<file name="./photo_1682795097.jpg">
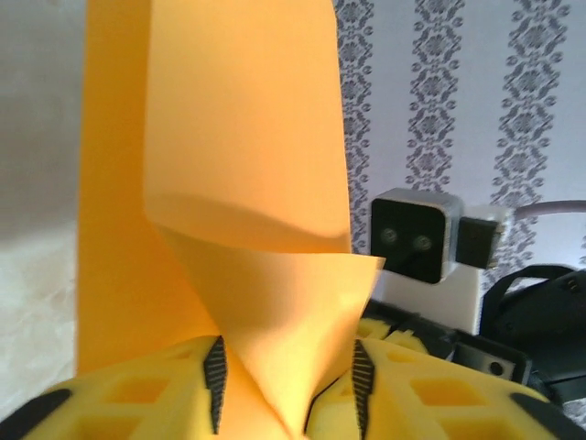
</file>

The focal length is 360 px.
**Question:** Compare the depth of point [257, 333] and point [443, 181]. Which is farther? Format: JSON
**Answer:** {"result": "point [443, 181]"}

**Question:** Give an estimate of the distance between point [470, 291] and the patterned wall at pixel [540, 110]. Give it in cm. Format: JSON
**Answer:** {"result_cm": 49.9}

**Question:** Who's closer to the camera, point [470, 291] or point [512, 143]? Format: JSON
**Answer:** {"result": "point [470, 291]"}

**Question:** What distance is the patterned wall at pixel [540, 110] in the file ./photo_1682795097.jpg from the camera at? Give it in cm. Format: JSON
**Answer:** {"result_cm": 53.1}

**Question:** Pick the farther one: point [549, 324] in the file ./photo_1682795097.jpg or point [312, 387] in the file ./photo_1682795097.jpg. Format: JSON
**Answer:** {"result": "point [549, 324] in the file ./photo_1682795097.jpg"}

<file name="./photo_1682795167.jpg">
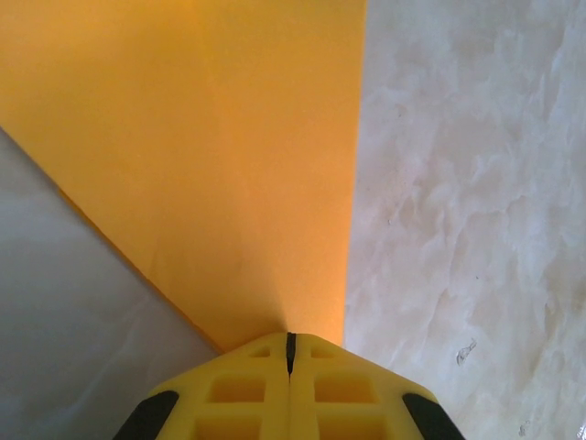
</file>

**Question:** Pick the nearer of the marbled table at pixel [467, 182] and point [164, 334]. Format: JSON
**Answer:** {"result": "point [164, 334]"}

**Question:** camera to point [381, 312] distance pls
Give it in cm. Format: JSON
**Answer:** {"result_cm": 11.6}

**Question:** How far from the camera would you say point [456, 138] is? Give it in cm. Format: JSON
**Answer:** {"result_cm": 13.5}

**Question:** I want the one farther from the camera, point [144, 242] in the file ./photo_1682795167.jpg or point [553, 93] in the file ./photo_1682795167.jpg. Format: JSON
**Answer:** {"result": "point [553, 93] in the file ./photo_1682795167.jpg"}

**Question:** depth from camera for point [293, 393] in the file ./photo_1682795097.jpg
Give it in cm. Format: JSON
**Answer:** {"result_cm": 11.6}

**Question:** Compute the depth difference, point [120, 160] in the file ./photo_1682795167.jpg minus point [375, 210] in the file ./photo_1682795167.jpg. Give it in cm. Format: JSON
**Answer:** {"result_cm": -4.1}

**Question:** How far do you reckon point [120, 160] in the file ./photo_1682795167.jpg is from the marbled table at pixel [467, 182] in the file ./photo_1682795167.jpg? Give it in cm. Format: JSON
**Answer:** {"result_cm": 12.5}

